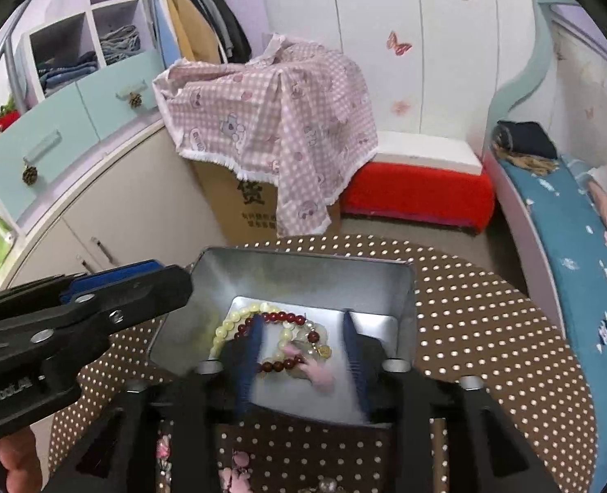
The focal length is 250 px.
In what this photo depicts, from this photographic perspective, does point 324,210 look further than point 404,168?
No

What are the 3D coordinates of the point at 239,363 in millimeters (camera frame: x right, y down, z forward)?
(-21, 39, 76)

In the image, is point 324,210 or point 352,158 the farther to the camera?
point 352,158

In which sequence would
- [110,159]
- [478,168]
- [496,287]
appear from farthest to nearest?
[478,168] > [110,159] > [496,287]

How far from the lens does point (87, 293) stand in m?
0.060

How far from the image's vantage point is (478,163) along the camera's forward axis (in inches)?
35.44

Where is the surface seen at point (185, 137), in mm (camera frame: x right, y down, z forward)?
(-381, -360, 707)

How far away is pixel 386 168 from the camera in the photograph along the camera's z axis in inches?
40.54

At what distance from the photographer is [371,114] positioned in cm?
105.0

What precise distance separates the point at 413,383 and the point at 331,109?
851mm

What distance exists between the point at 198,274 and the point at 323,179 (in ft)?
2.176

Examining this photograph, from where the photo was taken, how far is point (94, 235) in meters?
0.520

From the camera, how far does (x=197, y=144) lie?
72.0 cm

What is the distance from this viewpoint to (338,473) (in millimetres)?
111

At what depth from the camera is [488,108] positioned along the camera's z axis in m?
0.898

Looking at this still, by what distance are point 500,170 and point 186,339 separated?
129.3cm

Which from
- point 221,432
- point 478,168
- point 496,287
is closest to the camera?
point 221,432

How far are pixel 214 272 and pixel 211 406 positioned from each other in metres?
0.136

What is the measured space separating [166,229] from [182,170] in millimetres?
221

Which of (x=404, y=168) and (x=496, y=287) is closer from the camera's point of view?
(x=496, y=287)

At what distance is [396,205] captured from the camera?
1141 mm

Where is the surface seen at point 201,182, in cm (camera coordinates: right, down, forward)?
(-39.2, -25.1, 90.1)

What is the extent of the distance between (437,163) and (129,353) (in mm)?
1187
